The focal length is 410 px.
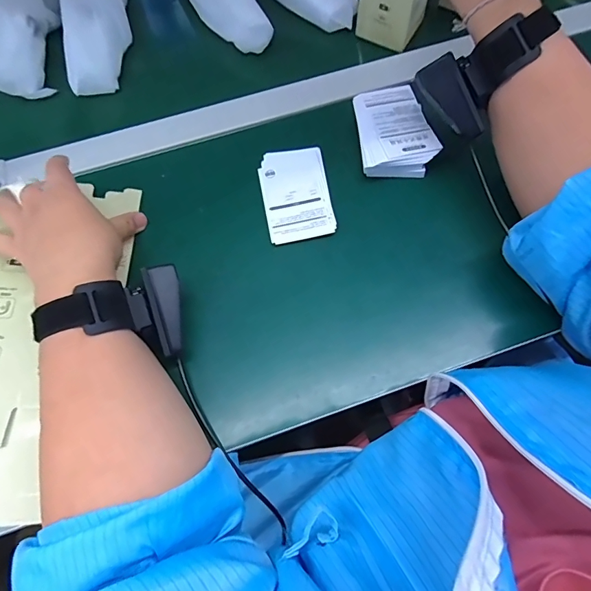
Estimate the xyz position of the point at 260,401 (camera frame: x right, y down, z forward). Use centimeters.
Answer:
(-2.8, 8.5, 33.1)

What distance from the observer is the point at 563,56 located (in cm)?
30.8

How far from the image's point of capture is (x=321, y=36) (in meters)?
0.487

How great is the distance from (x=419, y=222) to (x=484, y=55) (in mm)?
137

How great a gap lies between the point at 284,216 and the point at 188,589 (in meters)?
0.285

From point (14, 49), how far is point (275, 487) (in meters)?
0.530

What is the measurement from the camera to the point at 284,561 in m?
0.230

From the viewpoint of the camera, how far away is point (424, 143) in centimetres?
37.9

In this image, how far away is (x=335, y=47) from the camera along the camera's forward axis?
484mm

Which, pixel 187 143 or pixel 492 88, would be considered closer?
pixel 492 88

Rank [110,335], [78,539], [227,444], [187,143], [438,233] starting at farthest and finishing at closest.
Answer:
1. [187,143]
2. [438,233]
3. [227,444]
4. [110,335]
5. [78,539]

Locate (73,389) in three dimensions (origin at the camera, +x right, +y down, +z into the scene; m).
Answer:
(-0.138, 0.058, 0.259)

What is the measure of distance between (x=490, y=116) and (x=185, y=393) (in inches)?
13.30

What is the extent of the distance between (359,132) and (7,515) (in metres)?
0.420

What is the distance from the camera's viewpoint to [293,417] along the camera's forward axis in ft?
1.061

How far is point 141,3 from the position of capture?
51.1 cm

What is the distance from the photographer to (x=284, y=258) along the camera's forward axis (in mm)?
371

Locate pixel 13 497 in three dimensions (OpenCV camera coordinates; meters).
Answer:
(-0.197, 0.141, 0.293)

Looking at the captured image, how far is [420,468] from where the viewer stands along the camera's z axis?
25.6 centimetres

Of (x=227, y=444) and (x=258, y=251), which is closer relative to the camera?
(x=227, y=444)

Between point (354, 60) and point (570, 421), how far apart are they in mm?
450

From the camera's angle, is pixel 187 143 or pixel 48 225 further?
pixel 187 143

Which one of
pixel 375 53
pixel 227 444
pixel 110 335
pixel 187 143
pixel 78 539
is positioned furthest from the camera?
pixel 375 53
